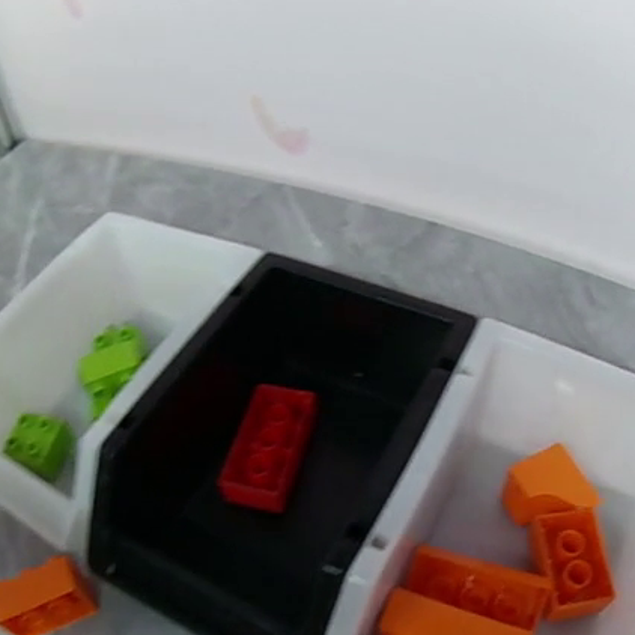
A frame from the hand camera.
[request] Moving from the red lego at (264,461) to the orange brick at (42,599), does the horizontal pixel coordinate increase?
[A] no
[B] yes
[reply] A
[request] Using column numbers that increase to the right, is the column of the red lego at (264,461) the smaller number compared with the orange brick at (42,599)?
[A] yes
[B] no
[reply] B
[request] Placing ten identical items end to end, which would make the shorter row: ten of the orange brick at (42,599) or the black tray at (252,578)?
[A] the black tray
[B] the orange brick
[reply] B
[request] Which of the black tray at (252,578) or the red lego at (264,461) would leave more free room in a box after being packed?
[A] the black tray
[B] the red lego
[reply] B
